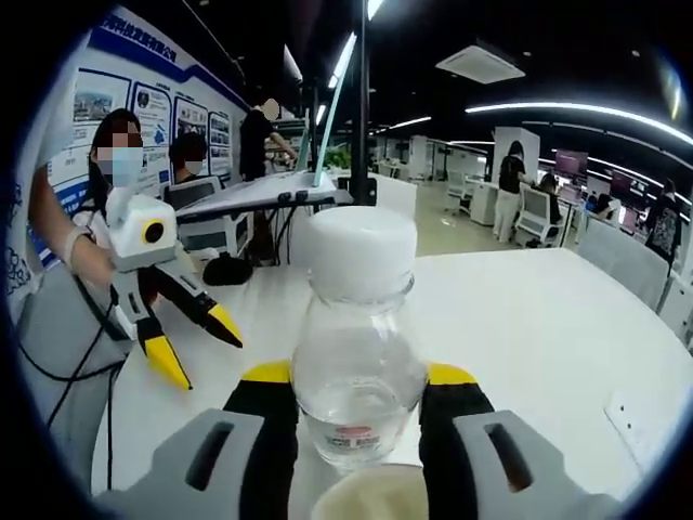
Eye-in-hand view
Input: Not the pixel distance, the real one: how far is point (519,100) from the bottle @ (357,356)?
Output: about 4.56 m
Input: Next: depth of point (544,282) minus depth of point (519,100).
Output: about -1.99 m
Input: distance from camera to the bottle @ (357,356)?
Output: about 0.07 m
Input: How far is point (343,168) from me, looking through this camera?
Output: about 2.61 m
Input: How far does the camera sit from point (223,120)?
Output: about 2.74 m
